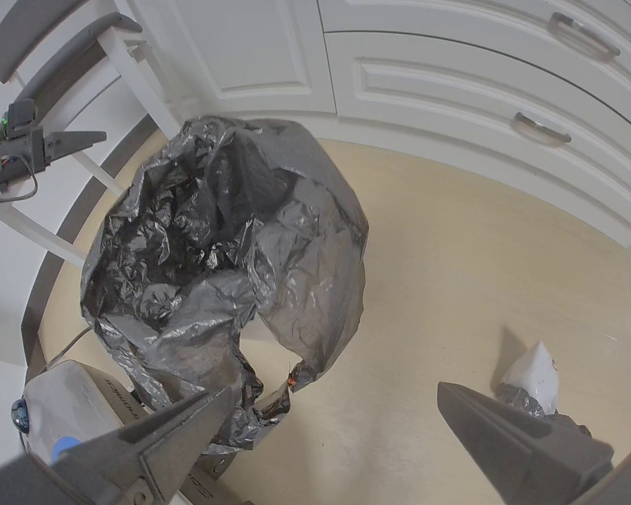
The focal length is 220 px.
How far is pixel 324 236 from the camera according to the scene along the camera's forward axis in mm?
127

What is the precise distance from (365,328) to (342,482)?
0.242m

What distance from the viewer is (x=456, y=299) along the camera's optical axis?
1.039ft

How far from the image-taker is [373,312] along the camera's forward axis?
13.34 inches

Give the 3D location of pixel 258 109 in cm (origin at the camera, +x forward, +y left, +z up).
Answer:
(54.3, 15.4, 38.3)

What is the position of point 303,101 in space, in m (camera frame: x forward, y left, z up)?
(0.469, 0.032, 0.349)

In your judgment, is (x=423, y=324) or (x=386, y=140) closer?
(x=423, y=324)

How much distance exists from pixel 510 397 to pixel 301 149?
0.384 meters

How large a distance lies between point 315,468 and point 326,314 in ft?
1.017

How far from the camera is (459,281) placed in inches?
12.93

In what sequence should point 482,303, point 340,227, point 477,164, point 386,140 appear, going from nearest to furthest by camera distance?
point 340,227 → point 482,303 → point 477,164 → point 386,140

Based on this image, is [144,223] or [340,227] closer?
[340,227]

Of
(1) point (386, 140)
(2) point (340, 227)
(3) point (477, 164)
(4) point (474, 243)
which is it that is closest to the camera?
(2) point (340, 227)

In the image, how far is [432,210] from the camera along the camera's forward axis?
40.1cm

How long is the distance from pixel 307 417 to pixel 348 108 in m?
0.581

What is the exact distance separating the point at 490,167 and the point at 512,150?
69mm

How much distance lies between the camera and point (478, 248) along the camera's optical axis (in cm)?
34.6

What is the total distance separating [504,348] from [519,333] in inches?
1.65

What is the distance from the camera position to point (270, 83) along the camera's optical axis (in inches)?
17.94

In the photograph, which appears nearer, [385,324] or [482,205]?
[385,324]

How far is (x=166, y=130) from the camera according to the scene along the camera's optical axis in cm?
77.2

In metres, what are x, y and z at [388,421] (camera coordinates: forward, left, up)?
(0.256, -0.102, -0.241)

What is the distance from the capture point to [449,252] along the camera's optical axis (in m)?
0.357
